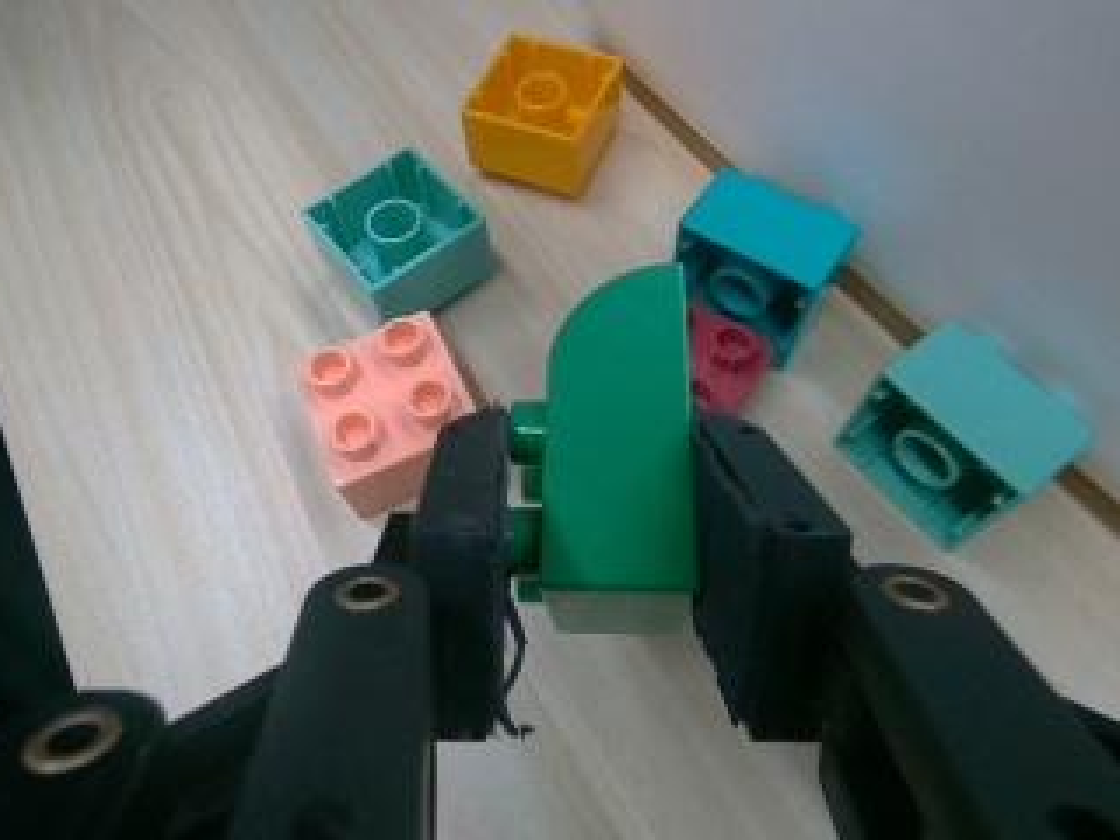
Input: Using column numbers that increase to the right, is the column of the pink block @ <383, 383> the bigger number compared with the teal block @ <957, 435>?
Output: no
Input: To move the teal block @ <957, 435> onto the spot of the pink block @ <383, 383> by the shortest path, which way does it go in the image, right or left?
Output: left
